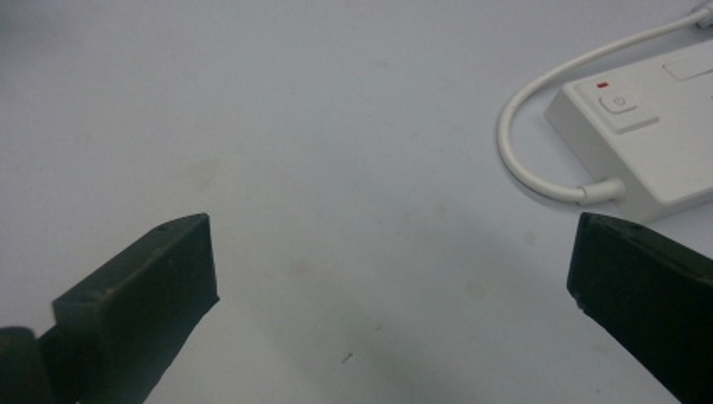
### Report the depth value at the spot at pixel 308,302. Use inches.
7.1 inches

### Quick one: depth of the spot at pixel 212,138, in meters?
0.232 meters

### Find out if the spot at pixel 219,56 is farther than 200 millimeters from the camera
Yes

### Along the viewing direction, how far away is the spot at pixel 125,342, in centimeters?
6.1 centimeters

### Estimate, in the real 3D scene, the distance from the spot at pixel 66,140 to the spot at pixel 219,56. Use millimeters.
117 millimeters

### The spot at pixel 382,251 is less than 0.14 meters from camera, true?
No

